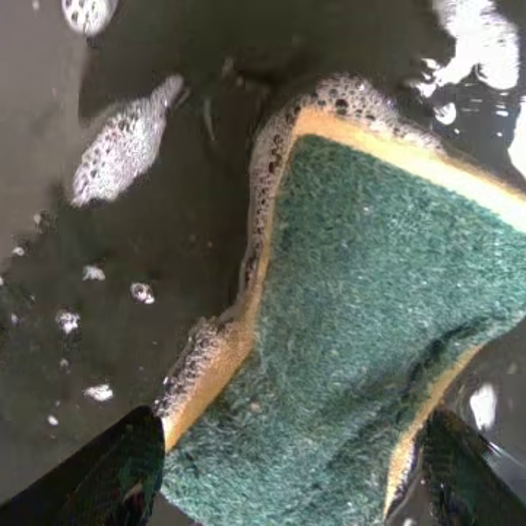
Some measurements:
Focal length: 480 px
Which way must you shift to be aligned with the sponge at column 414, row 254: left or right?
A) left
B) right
B
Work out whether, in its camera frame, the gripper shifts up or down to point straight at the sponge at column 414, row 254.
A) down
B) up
B
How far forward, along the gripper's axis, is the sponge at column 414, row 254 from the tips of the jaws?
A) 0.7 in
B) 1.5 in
A
